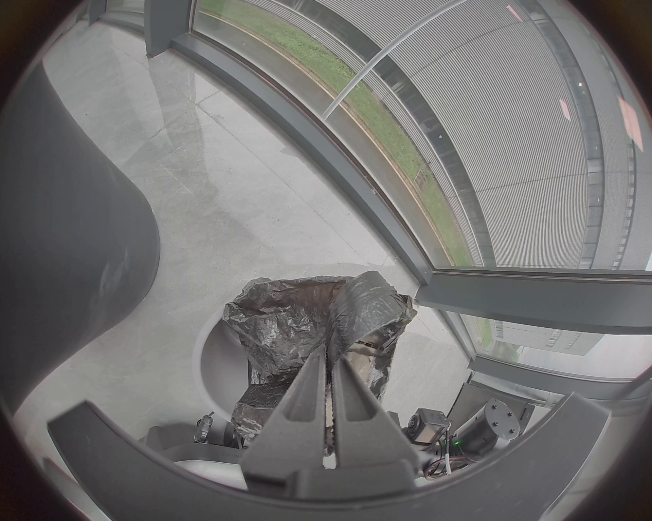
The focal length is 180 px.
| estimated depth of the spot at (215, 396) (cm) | 17.4 |
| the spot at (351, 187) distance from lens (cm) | 49.9 |
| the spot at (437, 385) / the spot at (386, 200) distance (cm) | 128.9 |
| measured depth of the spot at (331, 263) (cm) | 51.2 |
